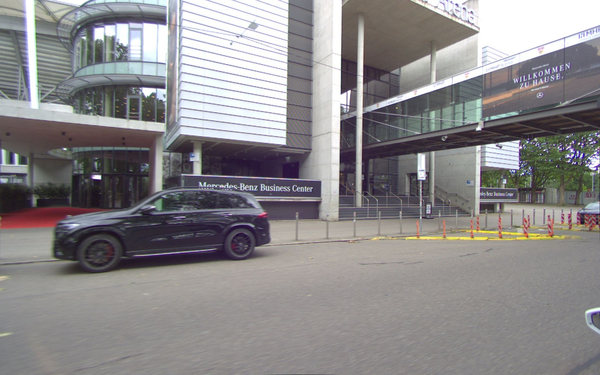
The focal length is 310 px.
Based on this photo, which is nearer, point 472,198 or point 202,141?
point 202,141

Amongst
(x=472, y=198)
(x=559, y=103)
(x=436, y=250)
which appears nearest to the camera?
(x=436, y=250)

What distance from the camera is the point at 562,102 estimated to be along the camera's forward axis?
12.5 metres

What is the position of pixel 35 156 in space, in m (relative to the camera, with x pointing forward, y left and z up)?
(27.60, 23.90, 2.89)

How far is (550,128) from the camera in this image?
53.6 feet

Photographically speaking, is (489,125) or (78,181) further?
(78,181)

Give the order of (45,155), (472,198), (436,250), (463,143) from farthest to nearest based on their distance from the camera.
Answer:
(45,155)
(472,198)
(463,143)
(436,250)

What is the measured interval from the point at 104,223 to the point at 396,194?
2298cm

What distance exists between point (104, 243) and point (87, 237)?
1.11ft

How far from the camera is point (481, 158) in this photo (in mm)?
27851

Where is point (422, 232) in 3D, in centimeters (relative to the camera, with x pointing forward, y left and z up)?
(1391, -541, -187)

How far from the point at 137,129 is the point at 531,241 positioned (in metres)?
16.6

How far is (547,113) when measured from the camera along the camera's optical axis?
1292 cm

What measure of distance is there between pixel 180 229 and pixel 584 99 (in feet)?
49.8

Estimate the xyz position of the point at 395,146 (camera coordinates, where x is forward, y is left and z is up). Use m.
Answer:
(24.43, -7.43, 3.32)

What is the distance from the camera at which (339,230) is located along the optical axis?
13.9 m

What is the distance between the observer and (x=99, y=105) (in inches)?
846

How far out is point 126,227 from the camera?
6613mm

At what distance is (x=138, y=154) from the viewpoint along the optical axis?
2510 centimetres

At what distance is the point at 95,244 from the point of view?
6.37m

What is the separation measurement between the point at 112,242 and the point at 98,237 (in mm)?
397

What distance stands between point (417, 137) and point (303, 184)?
8.30m

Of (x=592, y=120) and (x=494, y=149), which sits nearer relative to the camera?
(x=592, y=120)
